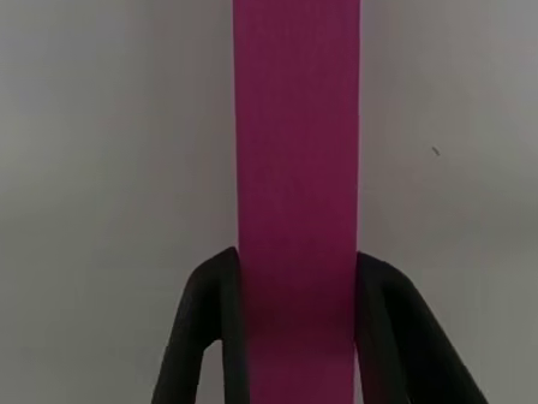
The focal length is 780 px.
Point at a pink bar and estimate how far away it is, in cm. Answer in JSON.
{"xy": [297, 125], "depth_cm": 10.7}
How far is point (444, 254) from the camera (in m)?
0.135
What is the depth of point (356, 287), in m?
0.114
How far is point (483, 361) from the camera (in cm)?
13.7
